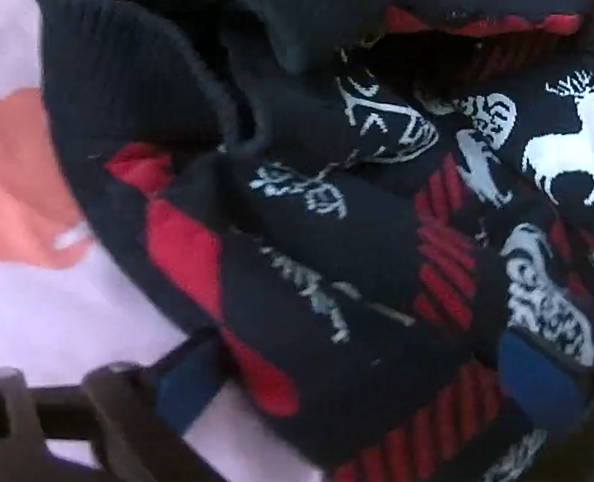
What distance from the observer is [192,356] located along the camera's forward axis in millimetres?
128

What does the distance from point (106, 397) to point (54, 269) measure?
0.222ft

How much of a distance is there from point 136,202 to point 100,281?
0.082 ft

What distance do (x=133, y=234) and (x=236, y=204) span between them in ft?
0.11

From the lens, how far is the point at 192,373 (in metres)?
0.13

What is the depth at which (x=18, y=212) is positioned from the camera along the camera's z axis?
146 mm

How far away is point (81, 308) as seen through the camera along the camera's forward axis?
0.14 m

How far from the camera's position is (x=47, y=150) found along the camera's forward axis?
161mm

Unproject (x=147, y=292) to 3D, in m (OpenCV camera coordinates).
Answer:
(-0.043, 0.015, 0.154)

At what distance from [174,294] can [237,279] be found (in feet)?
0.06

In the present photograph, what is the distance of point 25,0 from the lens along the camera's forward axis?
183mm

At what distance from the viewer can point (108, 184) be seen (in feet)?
0.51

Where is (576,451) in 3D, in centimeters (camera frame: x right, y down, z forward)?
(3.8, 3.1, 6.6)

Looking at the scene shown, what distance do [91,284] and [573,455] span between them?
5.08 inches

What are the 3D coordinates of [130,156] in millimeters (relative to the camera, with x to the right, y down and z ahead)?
(-51, -25, 160)

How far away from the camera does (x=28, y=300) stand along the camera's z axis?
0.14 meters

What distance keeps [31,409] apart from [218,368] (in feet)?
0.21

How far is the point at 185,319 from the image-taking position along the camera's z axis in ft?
0.50
